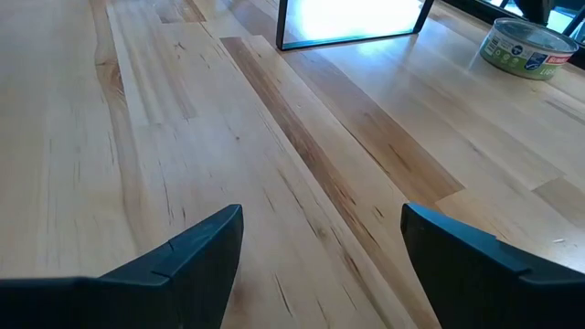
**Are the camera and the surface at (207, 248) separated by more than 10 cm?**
no

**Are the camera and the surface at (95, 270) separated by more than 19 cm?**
no

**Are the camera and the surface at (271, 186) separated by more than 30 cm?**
no

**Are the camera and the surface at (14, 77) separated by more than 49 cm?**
no

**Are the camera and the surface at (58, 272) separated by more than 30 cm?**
no

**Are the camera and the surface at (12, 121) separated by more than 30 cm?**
no

